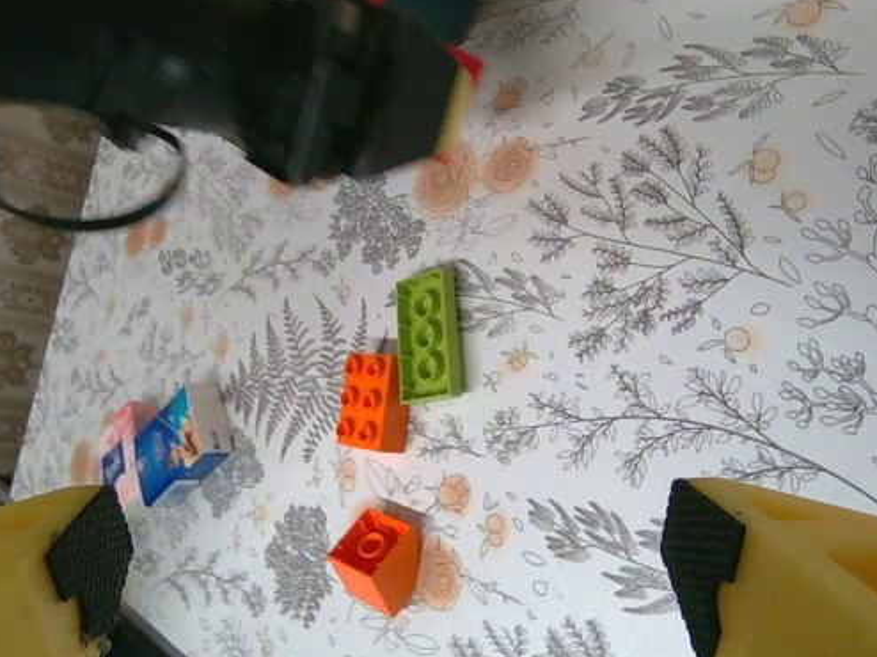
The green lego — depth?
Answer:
around 35.4 cm
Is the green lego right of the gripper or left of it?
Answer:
right
